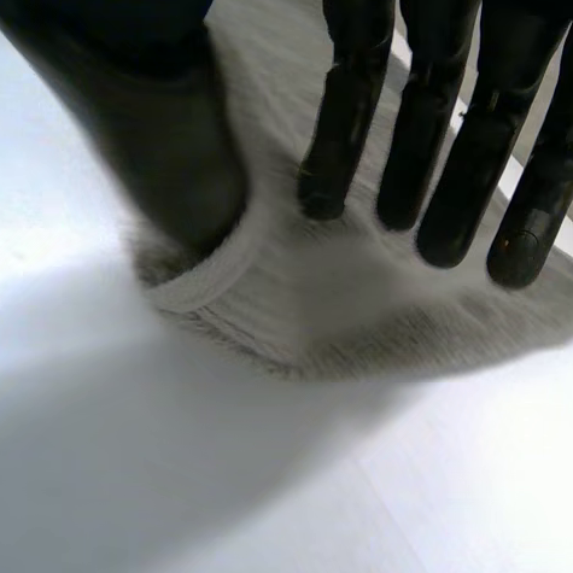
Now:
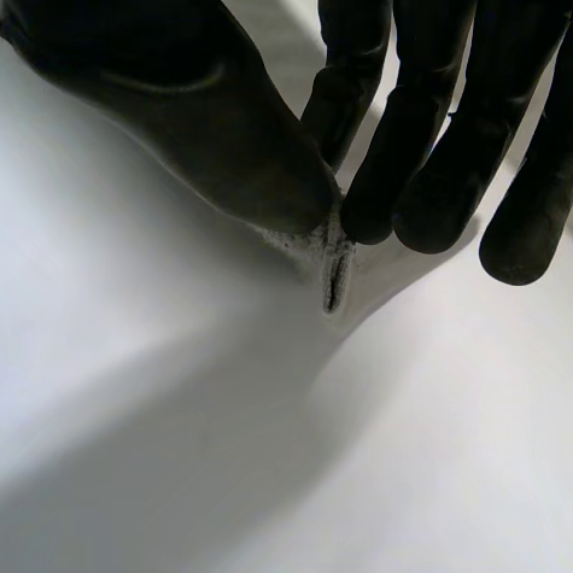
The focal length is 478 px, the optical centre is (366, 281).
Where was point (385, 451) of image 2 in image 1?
out of view
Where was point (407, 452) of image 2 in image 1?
out of view
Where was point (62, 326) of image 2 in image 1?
out of view
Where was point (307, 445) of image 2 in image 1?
out of view
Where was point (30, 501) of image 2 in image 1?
out of view
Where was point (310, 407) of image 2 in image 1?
out of view
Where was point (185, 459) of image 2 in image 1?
out of view
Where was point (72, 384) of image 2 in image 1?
out of view
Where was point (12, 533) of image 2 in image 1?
out of view
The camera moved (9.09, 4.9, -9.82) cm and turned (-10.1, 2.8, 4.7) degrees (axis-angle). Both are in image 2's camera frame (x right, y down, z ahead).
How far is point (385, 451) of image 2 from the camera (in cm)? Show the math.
Match in image 1: out of view, so can't triangulate
Depth ≈ 25.8 cm
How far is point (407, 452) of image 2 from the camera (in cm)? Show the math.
Match in image 1: out of view, so can't triangulate
Depth ≈ 26.6 cm
